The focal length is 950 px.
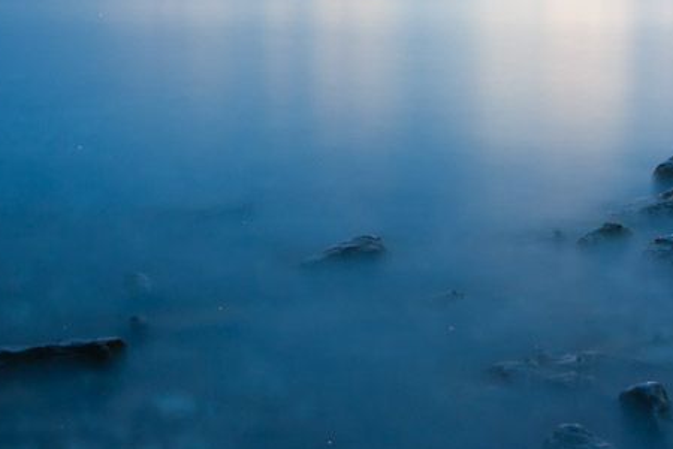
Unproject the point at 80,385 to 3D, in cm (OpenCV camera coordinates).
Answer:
(-189, 117, 733)

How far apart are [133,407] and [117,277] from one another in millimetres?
3046

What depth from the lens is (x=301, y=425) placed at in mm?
6799

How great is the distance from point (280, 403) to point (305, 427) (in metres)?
0.40

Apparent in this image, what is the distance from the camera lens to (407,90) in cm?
2413

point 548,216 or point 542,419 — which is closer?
point 542,419

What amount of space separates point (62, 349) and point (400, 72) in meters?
21.5

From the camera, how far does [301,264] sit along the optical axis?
10.2 meters

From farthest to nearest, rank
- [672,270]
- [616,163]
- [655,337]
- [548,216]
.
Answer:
[616,163] > [548,216] > [672,270] > [655,337]

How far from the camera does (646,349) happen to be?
7.77m

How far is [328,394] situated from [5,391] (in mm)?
2358

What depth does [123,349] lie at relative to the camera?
26.0 ft

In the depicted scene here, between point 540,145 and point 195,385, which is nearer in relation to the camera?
point 195,385

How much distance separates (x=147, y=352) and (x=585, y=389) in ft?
11.5

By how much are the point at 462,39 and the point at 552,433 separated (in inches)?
1482

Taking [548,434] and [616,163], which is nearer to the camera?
[548,434]

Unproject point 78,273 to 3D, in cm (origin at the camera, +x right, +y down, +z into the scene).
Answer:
(-262, 48, 998)

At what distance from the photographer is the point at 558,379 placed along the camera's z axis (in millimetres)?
7227

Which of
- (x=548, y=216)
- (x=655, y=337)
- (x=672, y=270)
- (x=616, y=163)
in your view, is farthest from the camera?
(x=616, y=163)

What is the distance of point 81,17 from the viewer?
210ft

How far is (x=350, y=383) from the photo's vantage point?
7445 mm

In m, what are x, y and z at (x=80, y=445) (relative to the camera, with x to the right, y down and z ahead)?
(-1.66, 1.42, 6.48)

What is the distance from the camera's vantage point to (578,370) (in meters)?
7.36
